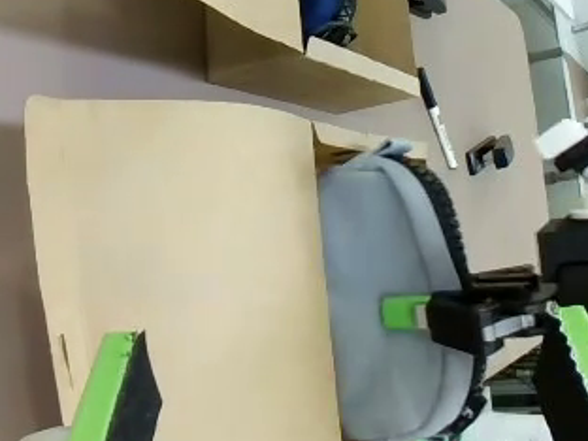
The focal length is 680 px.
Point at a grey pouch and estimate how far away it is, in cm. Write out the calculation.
Location: (385, 238)
Edge pixels: (384, 148), (412, 439)
Apparent size = √((412 - 384)² + (439 - 148)²) = 292 px
Physical size ≈ 20.1 cm
Distance = focal length × physical size / apparent size = 680 × 20.1 / 292 = 46.8 cm
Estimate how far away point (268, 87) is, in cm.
53.1
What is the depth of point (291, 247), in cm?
40.6
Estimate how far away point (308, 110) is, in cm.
59.8
